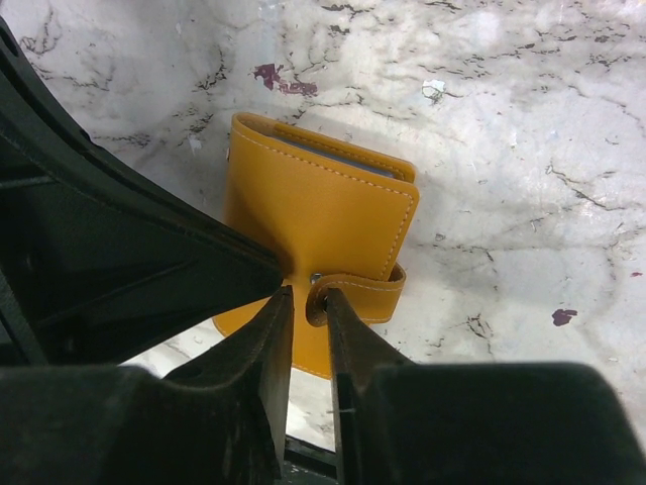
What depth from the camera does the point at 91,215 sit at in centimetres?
11.5

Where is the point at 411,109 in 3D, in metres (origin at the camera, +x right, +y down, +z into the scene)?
(0.031, -0.049, 0.141)

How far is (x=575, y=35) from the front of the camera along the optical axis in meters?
0.119

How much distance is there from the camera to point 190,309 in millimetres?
145

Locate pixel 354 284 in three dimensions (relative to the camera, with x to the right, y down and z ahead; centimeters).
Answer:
(1.1, 1.5, 15.6)

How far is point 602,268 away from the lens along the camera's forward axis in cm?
14.8

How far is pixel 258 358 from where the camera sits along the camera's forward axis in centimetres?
8.3

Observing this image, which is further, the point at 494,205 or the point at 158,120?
the point at 158,120

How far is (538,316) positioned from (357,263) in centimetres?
8.1

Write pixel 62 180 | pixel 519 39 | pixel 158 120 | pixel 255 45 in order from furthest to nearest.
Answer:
pixel 158 120
pixel 255 45
pixel 519 39
pixel 62 180

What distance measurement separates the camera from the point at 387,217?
141 millimetres

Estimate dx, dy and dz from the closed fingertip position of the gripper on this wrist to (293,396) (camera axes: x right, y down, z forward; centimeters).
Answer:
(-1.4, 6.9, 8.3)

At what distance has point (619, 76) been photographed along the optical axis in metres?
0.120

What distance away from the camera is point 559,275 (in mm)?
154

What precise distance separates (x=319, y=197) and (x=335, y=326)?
5.5cm

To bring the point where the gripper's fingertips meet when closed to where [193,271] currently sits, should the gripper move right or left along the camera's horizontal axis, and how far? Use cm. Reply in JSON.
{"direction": "left", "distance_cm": 4.1}

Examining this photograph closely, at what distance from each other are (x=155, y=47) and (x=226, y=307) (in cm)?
10.7

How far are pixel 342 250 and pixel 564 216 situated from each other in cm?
8.2

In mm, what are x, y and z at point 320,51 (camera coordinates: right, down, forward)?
(-2, -69, 141)

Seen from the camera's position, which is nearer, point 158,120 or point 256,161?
point 256,161

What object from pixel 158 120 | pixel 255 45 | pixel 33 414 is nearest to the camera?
pixel 33 414

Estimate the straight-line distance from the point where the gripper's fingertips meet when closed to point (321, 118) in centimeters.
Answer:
6.8

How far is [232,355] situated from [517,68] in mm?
123

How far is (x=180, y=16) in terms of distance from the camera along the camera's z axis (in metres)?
0.149

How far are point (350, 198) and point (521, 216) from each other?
65 millimetres

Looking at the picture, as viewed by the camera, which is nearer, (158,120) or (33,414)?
(33,414)

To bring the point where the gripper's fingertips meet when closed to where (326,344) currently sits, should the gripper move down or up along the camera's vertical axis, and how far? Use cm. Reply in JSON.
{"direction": "down", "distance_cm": 2.4}
